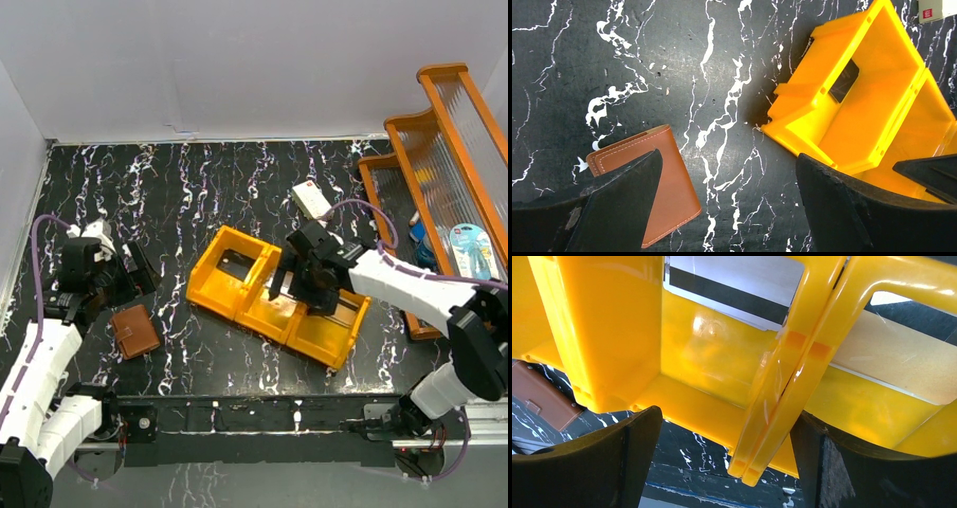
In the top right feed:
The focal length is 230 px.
(1) How far is the card holder at x=670, y=184 from where the fingertips are?
Solution: 10.4 centimeters
(2) For alignment with the orange tray at x=795, y=105, what lateral step should the arm take?
Solution: 7.0 centimeters right
(3) What is the depth value of the orange tray at x=795, y=105?
Solution: 23.5 centimeters
